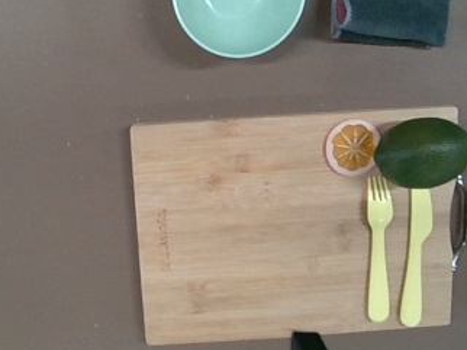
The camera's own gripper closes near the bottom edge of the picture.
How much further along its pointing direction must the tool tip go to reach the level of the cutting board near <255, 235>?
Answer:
Roughly 0.408 m.
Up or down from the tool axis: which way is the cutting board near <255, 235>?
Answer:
Down.
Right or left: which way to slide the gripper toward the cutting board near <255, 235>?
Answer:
Right.
